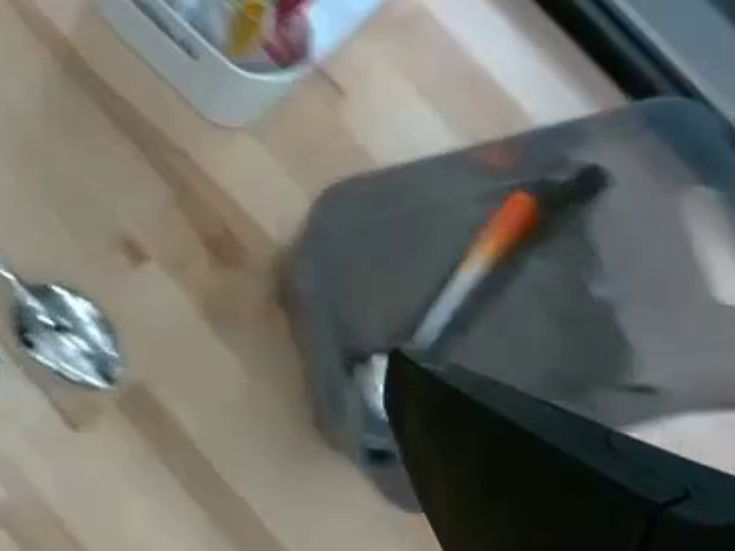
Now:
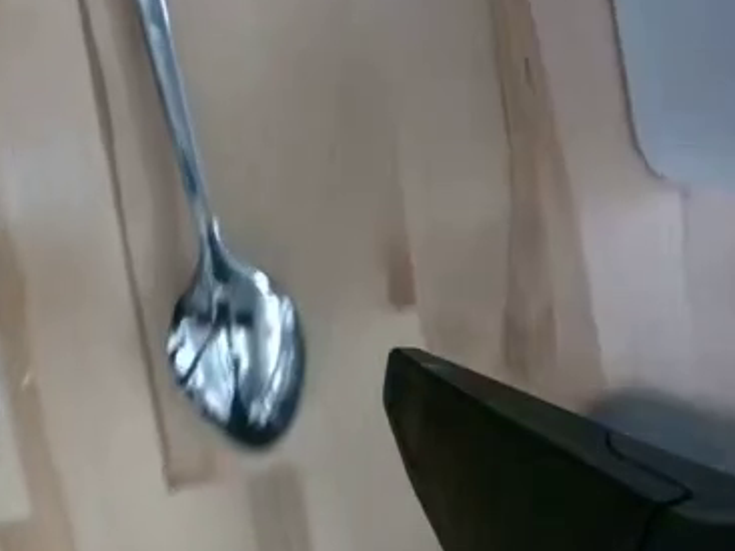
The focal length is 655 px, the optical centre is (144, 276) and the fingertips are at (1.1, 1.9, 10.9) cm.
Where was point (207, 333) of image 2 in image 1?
[52, 340]
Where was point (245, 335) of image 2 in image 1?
[78, 335]
